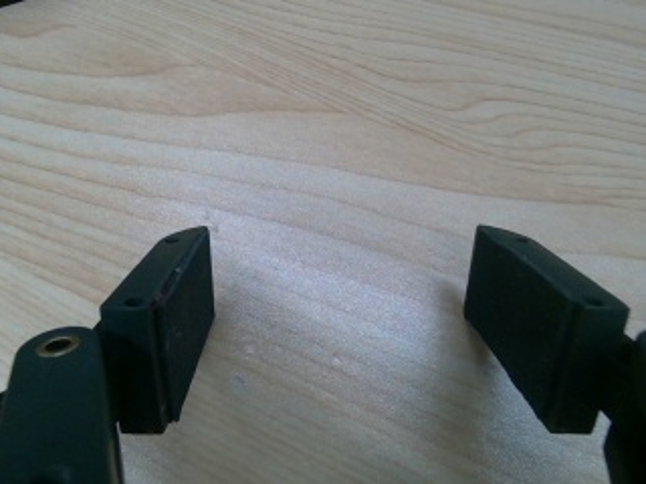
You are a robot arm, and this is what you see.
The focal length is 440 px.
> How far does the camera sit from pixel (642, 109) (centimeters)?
14.2 cm
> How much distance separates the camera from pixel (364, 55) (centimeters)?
15.2 cm
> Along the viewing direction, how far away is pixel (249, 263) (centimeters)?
11.3 cm
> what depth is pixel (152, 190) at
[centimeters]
12.3 cm
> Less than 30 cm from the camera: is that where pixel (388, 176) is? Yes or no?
yes
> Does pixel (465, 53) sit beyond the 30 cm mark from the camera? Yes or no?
no
